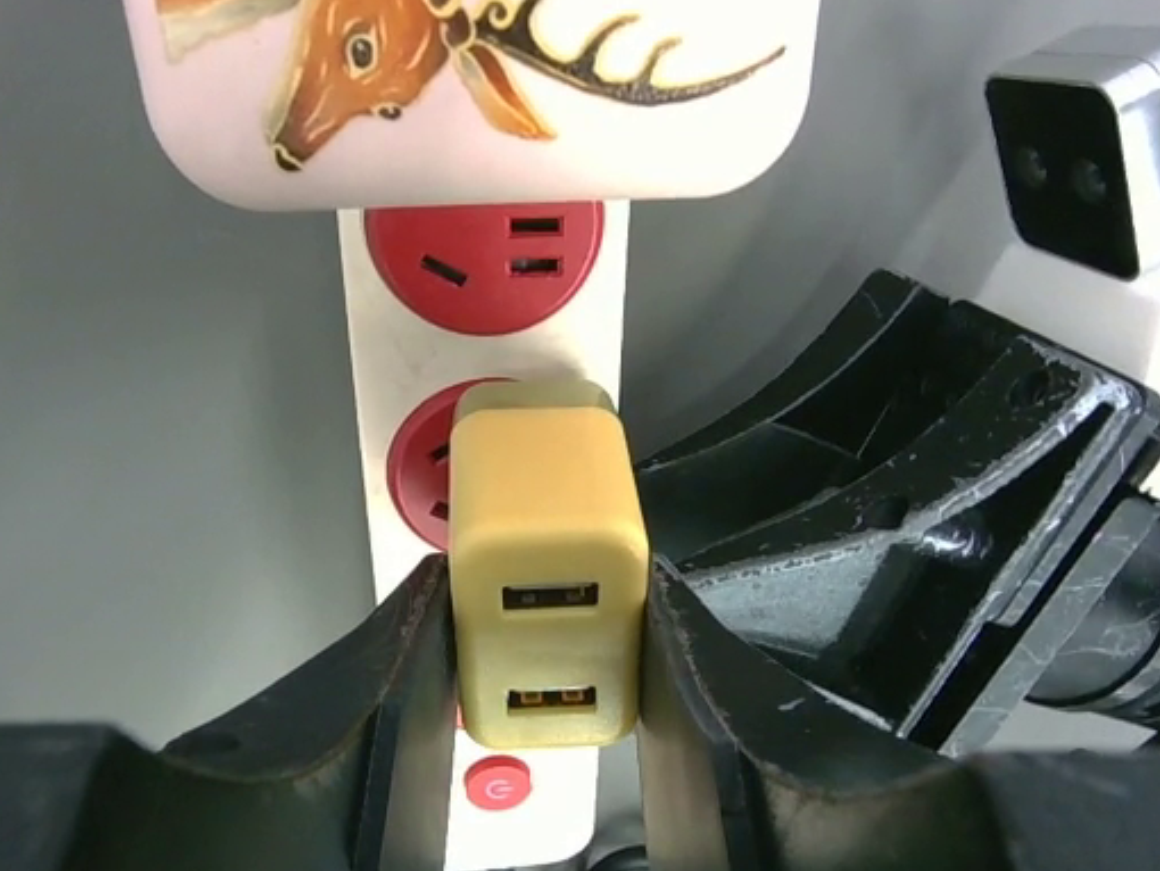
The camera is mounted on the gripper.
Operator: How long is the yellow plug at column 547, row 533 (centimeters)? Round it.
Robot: 6 cm
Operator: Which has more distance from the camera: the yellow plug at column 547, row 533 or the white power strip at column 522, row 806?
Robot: The white power strip
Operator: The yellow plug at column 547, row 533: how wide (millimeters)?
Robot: 27 mm
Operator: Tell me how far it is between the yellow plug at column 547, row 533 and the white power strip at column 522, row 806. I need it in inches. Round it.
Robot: 4 in
